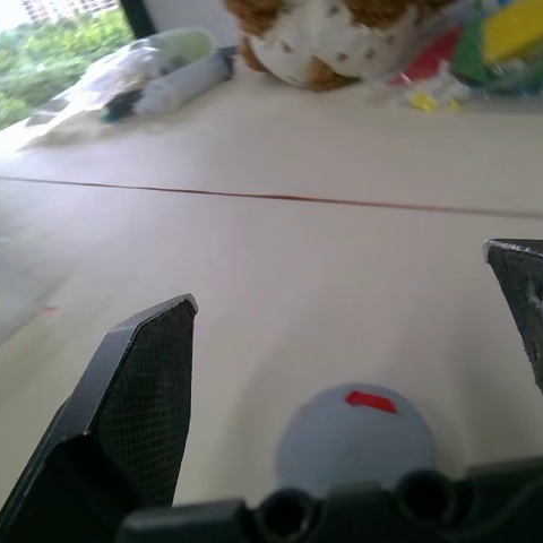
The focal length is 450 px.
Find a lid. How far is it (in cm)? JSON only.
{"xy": [355, 434], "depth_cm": 11.5}
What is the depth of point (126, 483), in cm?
6.3
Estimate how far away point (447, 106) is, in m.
0.33
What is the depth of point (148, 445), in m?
0.07
